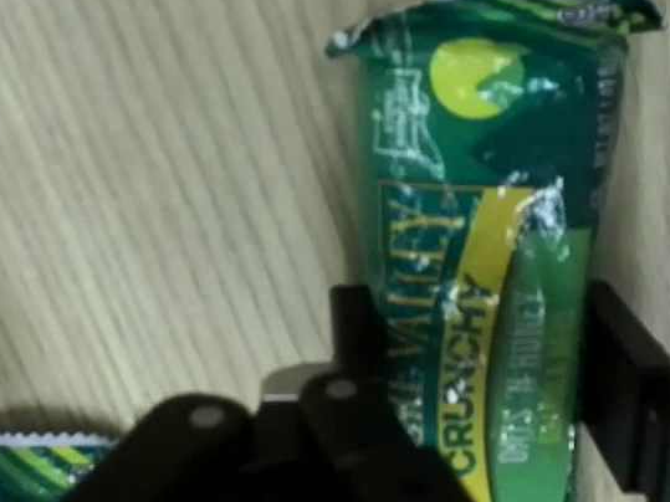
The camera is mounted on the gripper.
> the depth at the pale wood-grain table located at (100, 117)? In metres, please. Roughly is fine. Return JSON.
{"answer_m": 0.17}
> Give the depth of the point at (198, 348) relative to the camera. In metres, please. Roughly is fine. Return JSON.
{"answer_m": 0.18}
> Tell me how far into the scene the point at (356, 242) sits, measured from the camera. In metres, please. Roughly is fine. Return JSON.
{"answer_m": 0.17}
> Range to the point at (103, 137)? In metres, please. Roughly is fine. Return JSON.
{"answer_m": 0.17}
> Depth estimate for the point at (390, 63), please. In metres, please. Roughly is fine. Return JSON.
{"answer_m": 0.14}
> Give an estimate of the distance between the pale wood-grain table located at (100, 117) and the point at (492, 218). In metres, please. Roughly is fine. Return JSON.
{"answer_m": 0.08}
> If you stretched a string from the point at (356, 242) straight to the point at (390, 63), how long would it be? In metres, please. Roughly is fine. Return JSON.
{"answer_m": 0.04}
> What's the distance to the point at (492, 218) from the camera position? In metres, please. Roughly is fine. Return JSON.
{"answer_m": 0.15}
